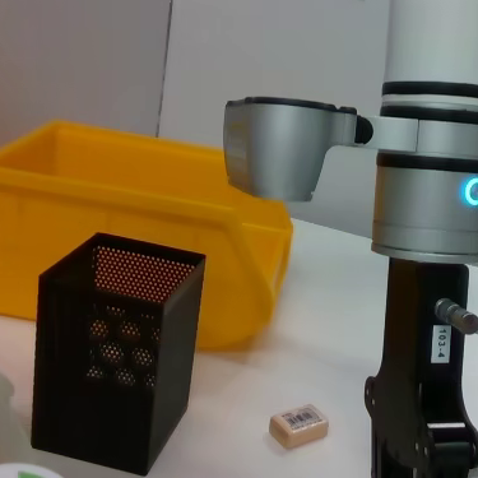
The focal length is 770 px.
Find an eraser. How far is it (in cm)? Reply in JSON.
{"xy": [295, 427], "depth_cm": 48.4}
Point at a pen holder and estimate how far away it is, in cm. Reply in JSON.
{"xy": [119, 302], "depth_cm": 41.2}
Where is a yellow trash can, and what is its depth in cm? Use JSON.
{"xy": [70, 181], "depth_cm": 53.0}
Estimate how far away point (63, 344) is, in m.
0.424
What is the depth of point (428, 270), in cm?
39.0
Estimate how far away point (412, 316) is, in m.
0.391
